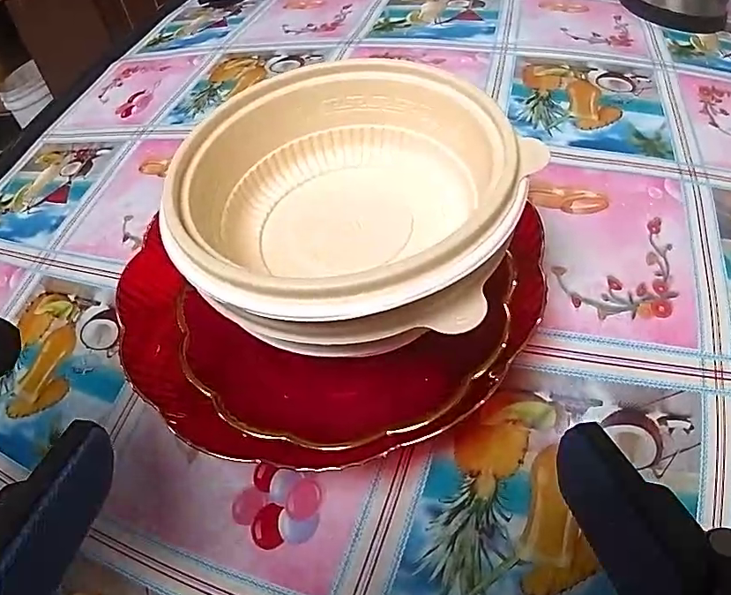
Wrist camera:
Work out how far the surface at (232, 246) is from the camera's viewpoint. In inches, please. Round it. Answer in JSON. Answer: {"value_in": 9}
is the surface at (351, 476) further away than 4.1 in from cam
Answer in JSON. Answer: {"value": true}
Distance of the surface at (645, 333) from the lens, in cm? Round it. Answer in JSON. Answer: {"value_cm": 25}
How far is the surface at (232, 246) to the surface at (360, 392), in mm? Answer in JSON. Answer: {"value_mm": 86}
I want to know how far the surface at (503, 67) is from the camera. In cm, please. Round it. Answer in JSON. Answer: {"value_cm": 42}
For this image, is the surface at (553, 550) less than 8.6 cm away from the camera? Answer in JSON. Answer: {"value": false}
